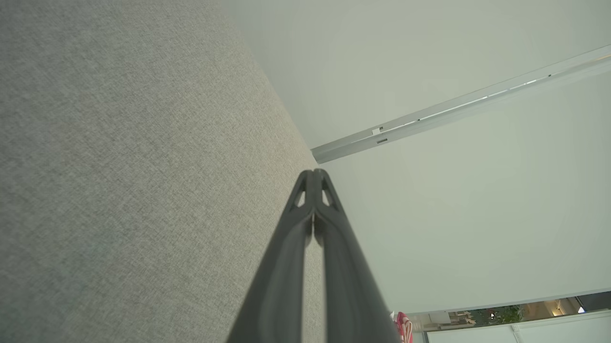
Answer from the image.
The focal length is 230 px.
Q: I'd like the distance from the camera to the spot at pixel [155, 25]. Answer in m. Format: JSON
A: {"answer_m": 0.20}
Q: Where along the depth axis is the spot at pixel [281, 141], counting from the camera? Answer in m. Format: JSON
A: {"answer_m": 0.35}
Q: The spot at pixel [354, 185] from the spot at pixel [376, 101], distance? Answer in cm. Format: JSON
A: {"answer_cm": 34}
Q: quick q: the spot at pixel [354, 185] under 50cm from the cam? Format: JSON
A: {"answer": false}
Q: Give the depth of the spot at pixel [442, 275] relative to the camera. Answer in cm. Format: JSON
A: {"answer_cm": 107}
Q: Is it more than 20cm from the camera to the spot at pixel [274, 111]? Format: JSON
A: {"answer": true}
